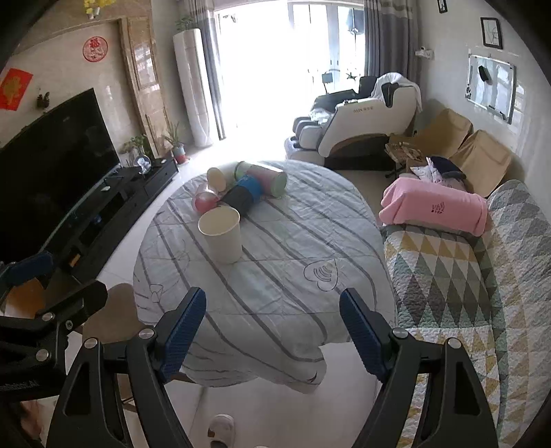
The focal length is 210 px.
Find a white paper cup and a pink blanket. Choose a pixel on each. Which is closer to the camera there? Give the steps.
White paper cup: at (219, 224), depth: about 36.3 cm
Pink blanket: at (410, 200), depth: about 78.1 cm
Comparison: 36.3 < 78.1
Closer: white paper cup
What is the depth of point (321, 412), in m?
0.663
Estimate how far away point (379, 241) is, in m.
0.411
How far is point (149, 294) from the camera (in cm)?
36.1
